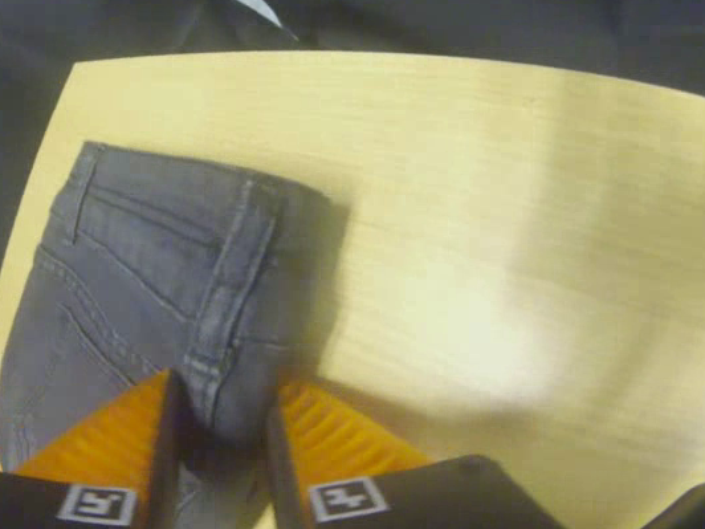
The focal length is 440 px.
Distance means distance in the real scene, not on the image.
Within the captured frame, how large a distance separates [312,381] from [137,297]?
3.13 inches

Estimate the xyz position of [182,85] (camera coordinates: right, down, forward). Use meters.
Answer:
(-0.089, -0.111, 0.194)

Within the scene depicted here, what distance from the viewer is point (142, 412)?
10.5 centimetres

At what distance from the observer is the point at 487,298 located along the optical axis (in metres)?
0.121

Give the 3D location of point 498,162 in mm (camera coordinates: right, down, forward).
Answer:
(47, -33, 122)

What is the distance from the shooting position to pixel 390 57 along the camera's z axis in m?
0.141

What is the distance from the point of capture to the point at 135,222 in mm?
160

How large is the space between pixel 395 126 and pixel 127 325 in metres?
0.137

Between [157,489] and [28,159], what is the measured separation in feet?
1.532

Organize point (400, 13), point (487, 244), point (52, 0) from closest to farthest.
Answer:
point (487, 244), point (52, 0), point (400, 13)

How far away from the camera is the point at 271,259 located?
0.129m

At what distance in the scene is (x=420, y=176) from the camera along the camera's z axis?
0.435 ft

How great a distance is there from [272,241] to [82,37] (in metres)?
0.453

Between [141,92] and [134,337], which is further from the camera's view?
[141,92]

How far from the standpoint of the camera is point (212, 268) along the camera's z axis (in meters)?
0.137

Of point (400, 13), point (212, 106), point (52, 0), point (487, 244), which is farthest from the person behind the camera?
point (400, 13)

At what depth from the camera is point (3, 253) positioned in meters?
0.366

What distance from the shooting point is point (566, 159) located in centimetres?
11.2

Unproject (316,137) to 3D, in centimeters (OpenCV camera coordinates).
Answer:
(-1.2, -5.4, 15.2)

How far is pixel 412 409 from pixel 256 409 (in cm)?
5.0

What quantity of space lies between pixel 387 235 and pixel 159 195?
0.095 meters

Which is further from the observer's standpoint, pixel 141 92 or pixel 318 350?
pixel 141 92
